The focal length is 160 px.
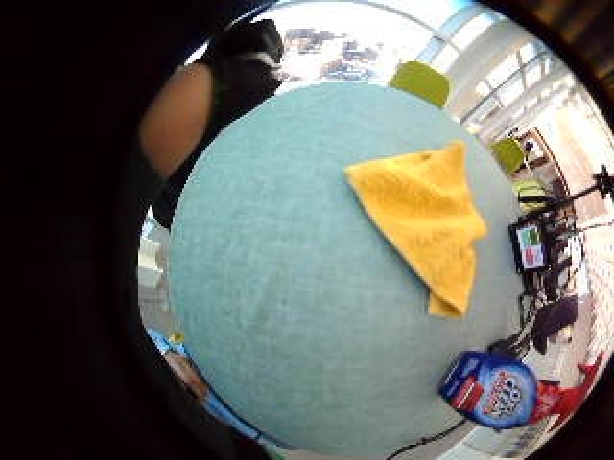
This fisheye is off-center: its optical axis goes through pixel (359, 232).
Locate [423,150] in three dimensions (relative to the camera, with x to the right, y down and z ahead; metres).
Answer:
(0.109, -0.141, 0.234)

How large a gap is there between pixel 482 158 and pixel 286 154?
50.1cm

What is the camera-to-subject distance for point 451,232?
0.16 metres

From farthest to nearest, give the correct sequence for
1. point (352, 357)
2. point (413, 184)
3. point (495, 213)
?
point (495, 213), point (413, 184), point (352, 357)

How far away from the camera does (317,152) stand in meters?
0.18

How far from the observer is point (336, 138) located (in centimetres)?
19.1

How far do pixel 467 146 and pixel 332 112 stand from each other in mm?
355

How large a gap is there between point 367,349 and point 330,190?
0.17 metres

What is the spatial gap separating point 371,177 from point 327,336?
16.7 cm

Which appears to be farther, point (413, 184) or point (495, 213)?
point (495, 213)

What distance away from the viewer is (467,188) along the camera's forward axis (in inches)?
8.89

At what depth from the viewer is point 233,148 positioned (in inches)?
5.68

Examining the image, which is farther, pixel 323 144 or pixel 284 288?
pixel 323 144

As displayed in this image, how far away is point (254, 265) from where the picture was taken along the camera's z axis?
0.394 ft

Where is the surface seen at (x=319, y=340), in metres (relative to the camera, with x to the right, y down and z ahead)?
(-0.036, 0.098, 0.116)

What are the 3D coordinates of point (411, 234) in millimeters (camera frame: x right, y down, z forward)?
(55, 3, 162)

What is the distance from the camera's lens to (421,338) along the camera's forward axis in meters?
0.14

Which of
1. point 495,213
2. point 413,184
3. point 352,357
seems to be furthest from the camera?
point 495,213

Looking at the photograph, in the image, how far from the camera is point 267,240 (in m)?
0.13

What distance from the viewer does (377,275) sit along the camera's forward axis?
153 mm

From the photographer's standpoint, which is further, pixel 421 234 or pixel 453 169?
pixel 453 169

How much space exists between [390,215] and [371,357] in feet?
0.50

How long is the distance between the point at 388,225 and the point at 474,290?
0.562ft
